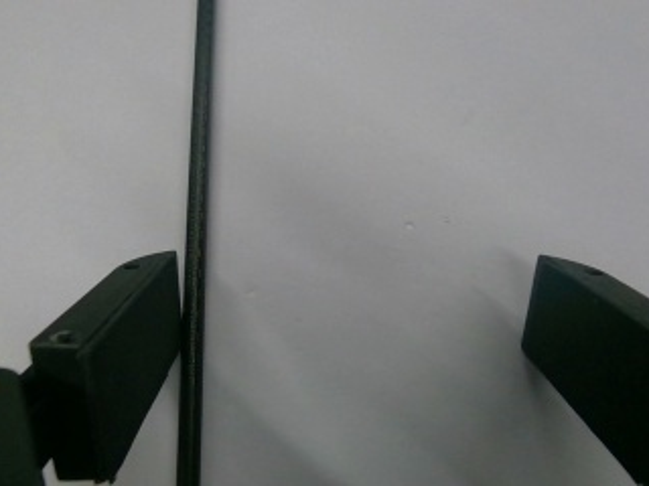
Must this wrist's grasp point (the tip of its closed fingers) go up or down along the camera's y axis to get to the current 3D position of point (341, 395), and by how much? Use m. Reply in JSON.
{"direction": "down", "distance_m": 0.029}

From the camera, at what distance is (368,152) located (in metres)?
0.126

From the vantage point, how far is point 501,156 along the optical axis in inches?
5.01

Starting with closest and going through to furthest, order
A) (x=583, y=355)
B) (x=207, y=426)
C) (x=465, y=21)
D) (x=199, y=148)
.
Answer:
(x=583, y=355)
(x=207, y=426)
(x=199, y=148)
(x=465, y=21)

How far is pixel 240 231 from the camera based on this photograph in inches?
4.53

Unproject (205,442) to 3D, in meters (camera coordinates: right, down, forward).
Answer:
(-0.027, 0.045, 0.098)

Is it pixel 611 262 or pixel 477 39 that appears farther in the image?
pixel 477 39

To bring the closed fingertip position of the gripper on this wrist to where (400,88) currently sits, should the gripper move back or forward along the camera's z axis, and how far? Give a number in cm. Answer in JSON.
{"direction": "forward", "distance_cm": 2.2}

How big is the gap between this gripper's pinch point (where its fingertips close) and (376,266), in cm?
0.8

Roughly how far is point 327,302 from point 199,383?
36 mm

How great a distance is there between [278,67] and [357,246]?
0.062 metres

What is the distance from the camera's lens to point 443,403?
0.104m

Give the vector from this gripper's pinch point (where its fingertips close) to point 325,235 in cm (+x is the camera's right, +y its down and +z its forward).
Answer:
(-0.5, -0.8, 0.3)

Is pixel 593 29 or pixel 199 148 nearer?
pixel 199 148

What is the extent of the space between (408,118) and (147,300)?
9.1 cm

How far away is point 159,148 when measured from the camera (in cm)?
12.3

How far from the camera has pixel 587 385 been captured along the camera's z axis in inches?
2.98

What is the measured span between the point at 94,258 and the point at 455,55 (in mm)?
122

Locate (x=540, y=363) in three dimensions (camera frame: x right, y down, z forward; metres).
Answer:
(0.046, 0.026, 0.096)

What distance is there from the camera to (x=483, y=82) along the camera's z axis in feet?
0.448

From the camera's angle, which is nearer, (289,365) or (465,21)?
(289,365)

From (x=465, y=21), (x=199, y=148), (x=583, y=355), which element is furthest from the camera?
(x=465, y=21)

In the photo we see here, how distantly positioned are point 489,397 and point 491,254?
3.6 cm

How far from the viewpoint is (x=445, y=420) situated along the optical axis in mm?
103

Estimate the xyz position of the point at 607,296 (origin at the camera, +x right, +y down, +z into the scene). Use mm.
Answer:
(46, 9, 72)

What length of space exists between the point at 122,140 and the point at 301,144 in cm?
5.1

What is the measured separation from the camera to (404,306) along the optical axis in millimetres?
111
